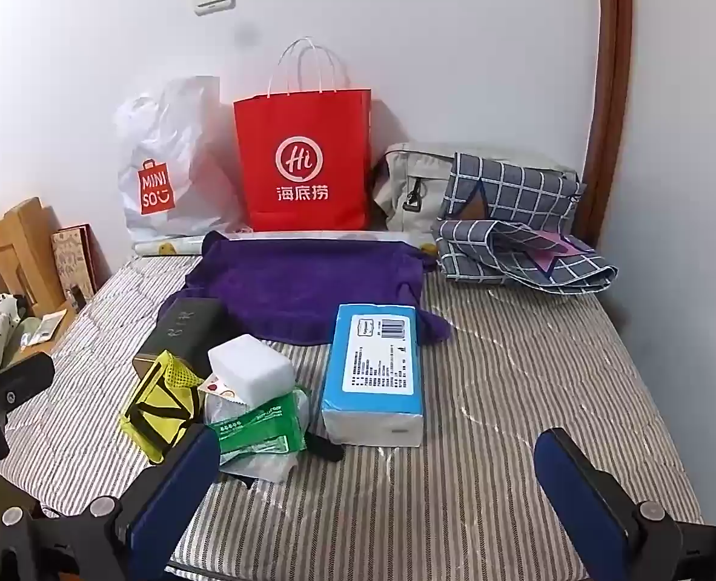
Which object lies further away from the lens, the beige bag at (410, 189) or the white block at (252, 371)?
the beige bag
Which object lies further away from the lens, pixel (542, 54) or the blue tissue pack at (375, 371)?
pixel (542, 54)
Which object lies further away from the lens, the striped mat at (522, 395) or the red paper bag at (307, 159)?
the red paper bag
Which object lies further away from the lens, the purple towel at (310, 286) or the green packet at (261, 428)?
the purple towel
Which object lies further away from the lens, the dark box at (186, 328) or the white Miniso plastic bag at (168, 171)?
the white Miniso plastic bag
Which object lies further away from the lens, pixel (653, 122) or pixel (133, 58)?
pixel (133, 58)
Could you tell me how far apart the white block at (252, 371) and the beige bag at (410, 189) really are?
approx. 46.5 cm
Pixel (70, 304) is how far from the camera?
approx. 87.8 cm
